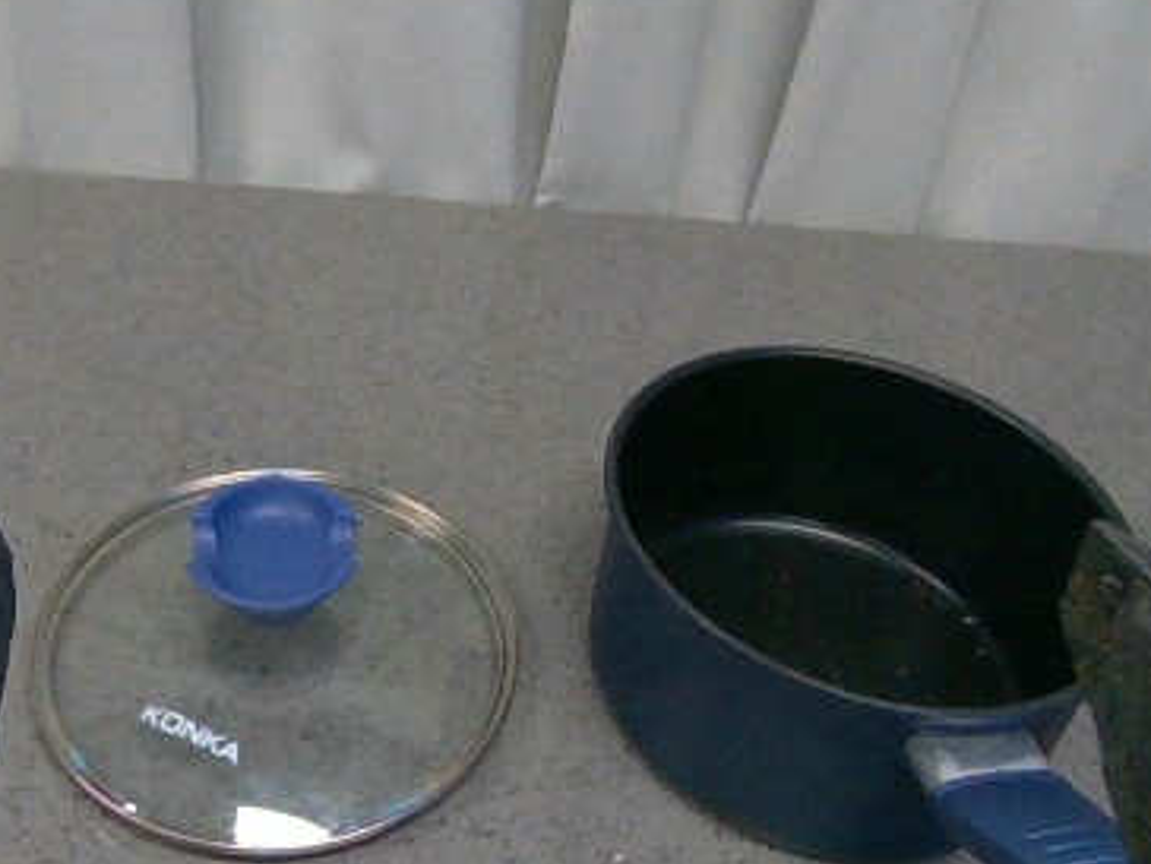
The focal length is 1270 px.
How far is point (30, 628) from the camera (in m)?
0.449
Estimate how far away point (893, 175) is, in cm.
71.4
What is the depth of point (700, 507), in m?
0.501
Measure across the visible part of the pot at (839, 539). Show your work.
Physical size ≈ 15.3 cm
Edge pixels: (845, 862), (1071, 459)
Size in the image = sqrt((1071 - 845)^2 + (862 - 459)^2) = 462 px
